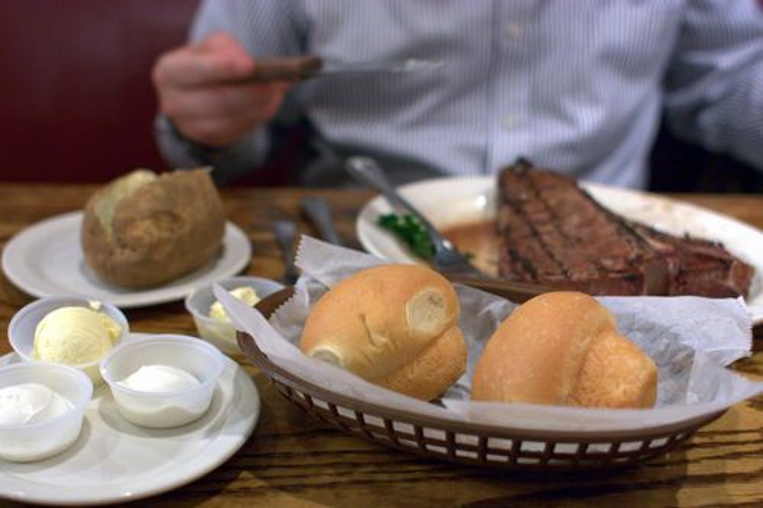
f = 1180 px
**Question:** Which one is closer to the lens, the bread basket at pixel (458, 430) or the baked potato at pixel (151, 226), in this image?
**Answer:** the bread basket

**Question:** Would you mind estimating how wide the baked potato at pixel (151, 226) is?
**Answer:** 0.073 m

